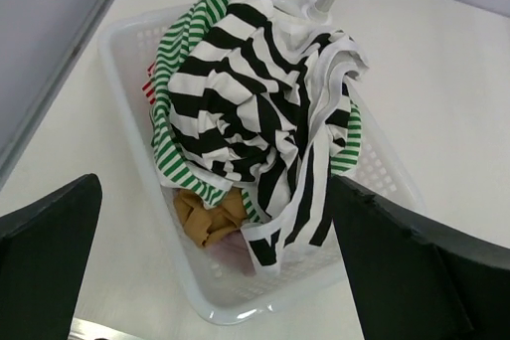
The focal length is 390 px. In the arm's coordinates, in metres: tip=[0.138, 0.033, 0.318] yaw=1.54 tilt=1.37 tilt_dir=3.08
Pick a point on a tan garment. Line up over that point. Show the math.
Tan garment: pixel (205, 225)
Spot straight below the gripper: (183, 270)
Error right in the picture ≈ 0.022 m
Error up in the picture ≈ 0.052 m
Picture right, in the arm's axes = (cos(yaw), sin(yaw)) = (cos(1.54), sin(1.54)) = (0.031, 1.000)
Picture up, in the arm's axes = (-sin(yaw), cos(yaw)) = (-1.000, 0.031)
Move = error right * picture right + error up * picture up = 0.022 * (0.031, 1.000) + 0.052 * (-1.000, 0.031) = (-0.051, 0.024) m
New position = tip + move = (0.138, 0.033) + (-0.051, 0.024) = (0.087, 0.057) m
Length of the move = sqrt((-0.051)^2 + 0.024^2) = 0.056 m
Lined up to begin with (within 0.02 m)? 0.056 >= 0.02, so no
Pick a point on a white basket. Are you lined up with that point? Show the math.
White basket: pixel (386, 177)
Spot straight below the gripper: (183, 270)
Error right in the picture ≈ 0.215 m
Error up in the picture ≈ 0.105 m
Picture right, in the arm's axes = (cos(yaw), sin(yaw)) = (cos(1.54), sin(1.54)) = (0.031, 1.000)
Picture up, in the arm's axes = (-sin(yaw), cos(yaw)) = (-1.000, 0.031)
Move = error right * picture right + error up * picture up = 0.215 * (0.031, 1.000) + 0.105 * (-1.000, 0.031) = (-0.098, 0.218) m
New position = tip + move = (0.138, 0.033) + (-0.098, 0.218) = (0.040, 0.251) m
Length of the move = sqrt((-0.098)^2 + 0.218^2) = 0.239 m
Lined up (within 0.02 m)? 0.239 >= 0.02, so no
